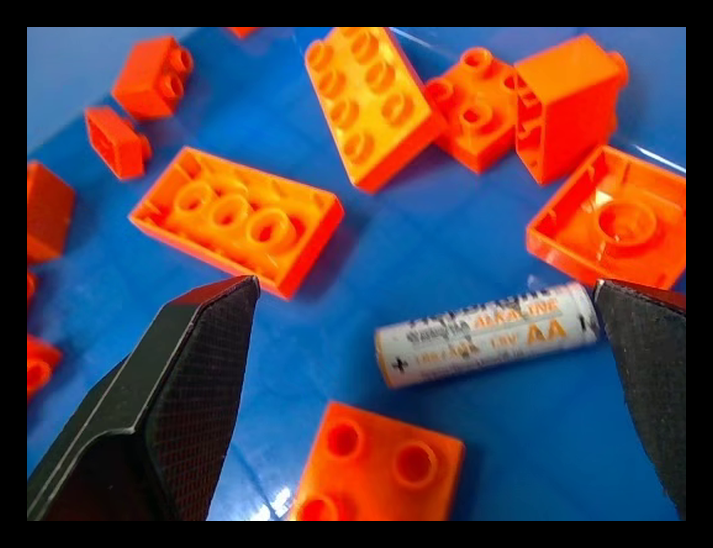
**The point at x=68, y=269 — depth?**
From where the picture was taken, the point at x=68, y=269 is about 16.8cm away.

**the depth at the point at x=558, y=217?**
Looking through the camera, the point at x=558, y=217 is about 12.0cm away.

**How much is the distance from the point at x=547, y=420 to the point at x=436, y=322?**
From the point at x=547, y=420 to the point at x=436, y=322 it is 3.1cm.

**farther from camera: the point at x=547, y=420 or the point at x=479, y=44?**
Comparing the point at x=479, y=44 and the point at x=547, y=420, the more distant object is the point at x=479, y=44.

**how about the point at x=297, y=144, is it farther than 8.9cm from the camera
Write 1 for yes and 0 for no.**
1

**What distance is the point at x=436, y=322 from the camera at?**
The camera sees the point at x=436, y=322 at a depth of 11.2cm.

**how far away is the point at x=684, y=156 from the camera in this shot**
From where the picture was taken, the point at x=684, y=156 is about 11.7cm away.

